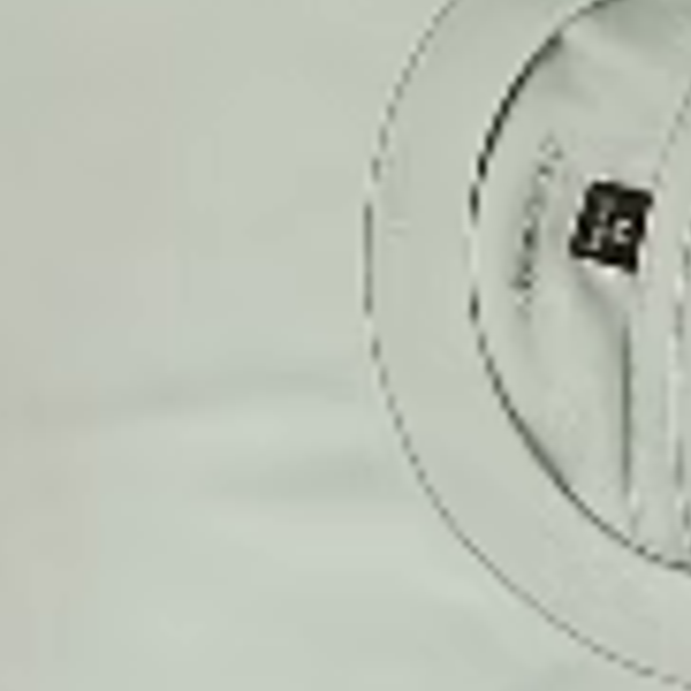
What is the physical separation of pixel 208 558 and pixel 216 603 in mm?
11

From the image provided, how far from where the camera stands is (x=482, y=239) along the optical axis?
1.346ft

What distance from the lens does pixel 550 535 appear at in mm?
398

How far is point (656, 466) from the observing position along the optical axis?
0.39 meters

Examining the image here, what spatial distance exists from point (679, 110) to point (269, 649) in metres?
0.15

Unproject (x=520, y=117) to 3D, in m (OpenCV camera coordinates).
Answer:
(0.040, -0.052, 0.411)

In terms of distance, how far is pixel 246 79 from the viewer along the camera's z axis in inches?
16.66

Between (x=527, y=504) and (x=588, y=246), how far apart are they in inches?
2.35

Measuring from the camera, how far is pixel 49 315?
16.82 inches

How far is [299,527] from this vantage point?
41.5 centimetres

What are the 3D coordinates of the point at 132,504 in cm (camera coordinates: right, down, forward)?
(-5.2, 3.9, 42.1)

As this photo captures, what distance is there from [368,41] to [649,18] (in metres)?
0.06

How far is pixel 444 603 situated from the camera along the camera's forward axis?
40.4 cm

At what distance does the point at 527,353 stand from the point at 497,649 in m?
0.07

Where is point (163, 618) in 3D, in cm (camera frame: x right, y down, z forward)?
(-4.4, 6.6, 41.9)

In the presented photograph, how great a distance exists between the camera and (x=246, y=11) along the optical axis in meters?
0.42

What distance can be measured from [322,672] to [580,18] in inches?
6.34

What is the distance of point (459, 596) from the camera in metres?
0.40
